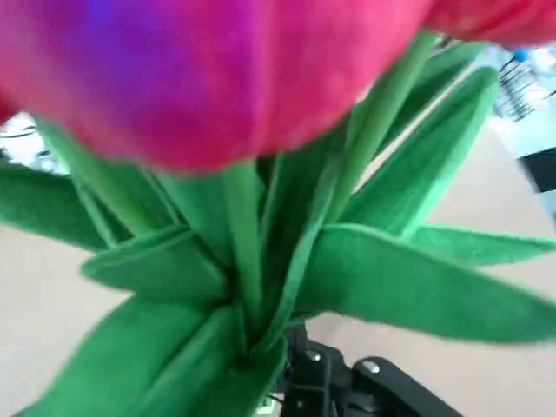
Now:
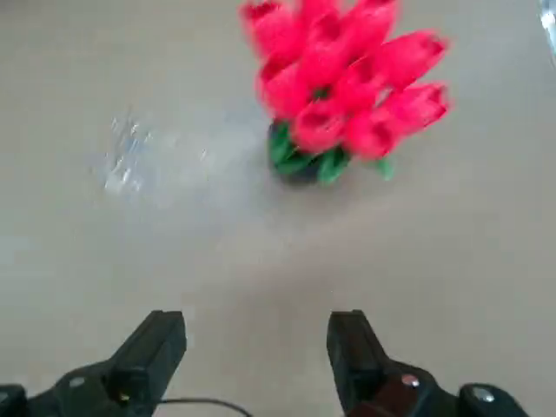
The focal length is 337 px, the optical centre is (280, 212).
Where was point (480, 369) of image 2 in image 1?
out of view
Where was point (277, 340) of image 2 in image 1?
out of view
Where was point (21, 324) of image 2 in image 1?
out of view
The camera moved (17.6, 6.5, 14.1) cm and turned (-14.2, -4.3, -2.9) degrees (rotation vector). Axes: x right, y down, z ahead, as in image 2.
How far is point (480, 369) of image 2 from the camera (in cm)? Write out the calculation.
In image 1: out of view, so can't triangulate
Depth by eye ≈ 57.7 cm
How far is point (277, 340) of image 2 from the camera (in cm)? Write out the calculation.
In image 1: out of view, so can't triangulate
Depth by eye ≈ 55.4 cm
